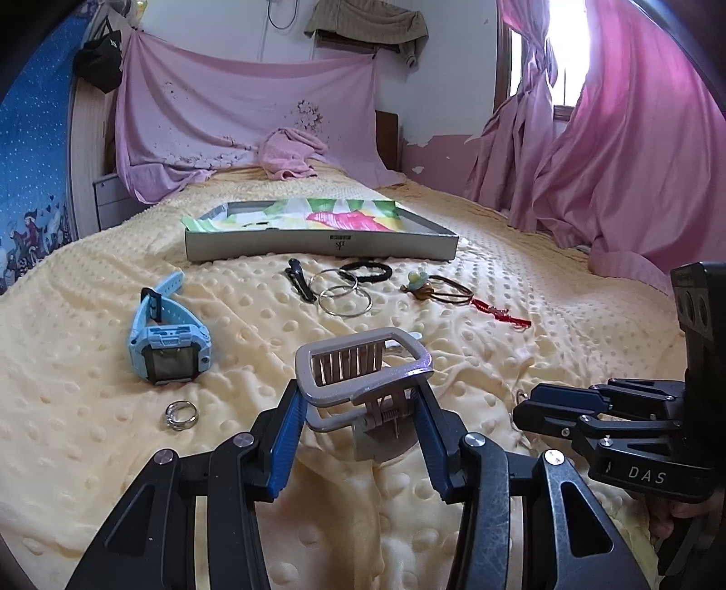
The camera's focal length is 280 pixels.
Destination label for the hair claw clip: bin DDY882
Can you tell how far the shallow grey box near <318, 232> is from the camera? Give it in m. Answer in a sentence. In camera coordinates, the shallow grey box near <318, 232> has a depth of 0.295 m.
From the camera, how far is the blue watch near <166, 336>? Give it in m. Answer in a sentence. The distance between the lens and the blue watch near <166, 336> is 0.135 m.
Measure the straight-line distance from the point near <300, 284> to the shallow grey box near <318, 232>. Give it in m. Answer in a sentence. A straight line from the point near <300, 284> to the shallow grey box near <318, 232> would be 0.081 m long.
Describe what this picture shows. A gripper holds a hair claw clip above a bed with a yellow cover, where a watch, rings, bracelets or hair ties and a shallow box are laid out, with pink curtains in the background.
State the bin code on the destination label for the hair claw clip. DDY882
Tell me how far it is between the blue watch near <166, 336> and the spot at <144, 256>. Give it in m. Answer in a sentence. Between the blue watch near <166, 336> and the spot at <144, 256>, the distance is 0.225 m.
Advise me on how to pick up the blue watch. Grip it gently by the strap, avoiding the screen.
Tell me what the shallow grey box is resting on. The shallow grey box is resting on the bed, on top of the yellow bumpy cover.
